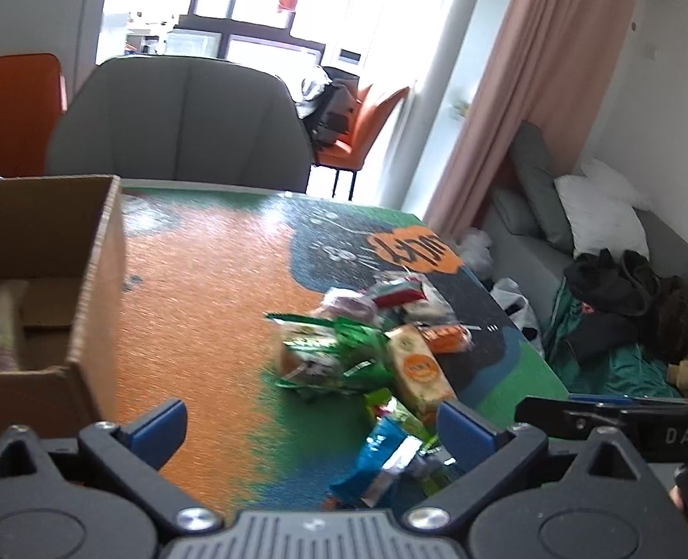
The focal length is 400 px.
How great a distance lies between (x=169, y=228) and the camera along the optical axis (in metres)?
0.413

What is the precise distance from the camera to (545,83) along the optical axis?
1.778 metres

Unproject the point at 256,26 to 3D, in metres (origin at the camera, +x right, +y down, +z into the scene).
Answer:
(-0.622, -1.967, 2.572)

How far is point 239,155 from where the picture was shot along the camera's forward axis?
0.681 m

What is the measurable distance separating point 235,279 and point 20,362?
0.220m

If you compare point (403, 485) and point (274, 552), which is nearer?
point (274, 552)

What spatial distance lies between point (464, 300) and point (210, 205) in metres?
0.340

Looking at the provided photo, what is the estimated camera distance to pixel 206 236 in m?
0.419

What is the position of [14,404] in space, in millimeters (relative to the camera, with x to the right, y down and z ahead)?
(-134, 49, 116)

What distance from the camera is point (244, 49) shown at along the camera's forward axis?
2.673m

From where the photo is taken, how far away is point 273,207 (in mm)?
529

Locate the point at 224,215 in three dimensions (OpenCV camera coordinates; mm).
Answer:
(-145, -80, 470)

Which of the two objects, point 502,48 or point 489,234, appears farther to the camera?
point 489,234

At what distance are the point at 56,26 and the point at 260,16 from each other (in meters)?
2.439

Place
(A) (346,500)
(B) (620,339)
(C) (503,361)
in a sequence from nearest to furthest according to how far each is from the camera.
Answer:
(A) (346,500) < (C) (503,361) < (B) (620,339)

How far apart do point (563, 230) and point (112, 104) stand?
6.435 ft

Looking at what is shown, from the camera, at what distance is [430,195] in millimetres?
2039

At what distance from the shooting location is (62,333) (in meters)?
0.241

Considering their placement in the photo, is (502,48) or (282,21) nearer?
(502,48)

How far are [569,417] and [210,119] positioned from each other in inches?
27.63

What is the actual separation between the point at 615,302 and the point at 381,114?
4.484 feet

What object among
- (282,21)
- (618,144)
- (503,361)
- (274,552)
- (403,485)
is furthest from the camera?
(282,21)

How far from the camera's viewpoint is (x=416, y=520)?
5.9cm
